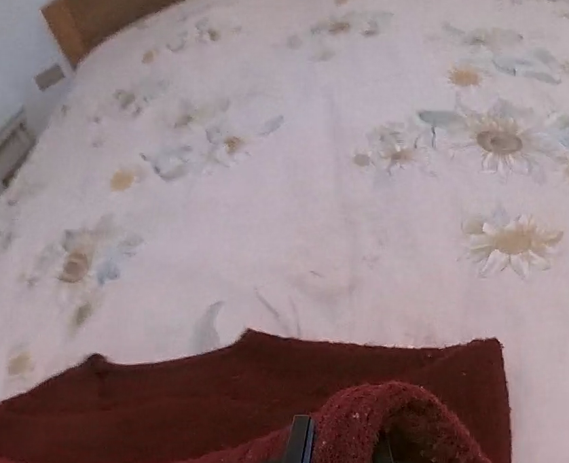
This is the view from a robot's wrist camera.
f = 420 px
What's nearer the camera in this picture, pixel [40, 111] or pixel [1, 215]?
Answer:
Pixel [1, 215].
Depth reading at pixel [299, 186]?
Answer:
Approx. 461 millimeters.
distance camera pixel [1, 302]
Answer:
Approx. 567 millimeters.
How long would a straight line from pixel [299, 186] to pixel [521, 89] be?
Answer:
Approx. 331 millimeters.
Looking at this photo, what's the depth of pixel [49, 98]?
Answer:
Approx. 1813 millimeters.
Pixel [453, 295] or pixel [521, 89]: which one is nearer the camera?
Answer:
Pixel [453, 295].
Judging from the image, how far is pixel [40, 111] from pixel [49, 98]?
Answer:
Approx. 102 millimeters.
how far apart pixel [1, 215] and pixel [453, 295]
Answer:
Approx. 1047 millimeters.
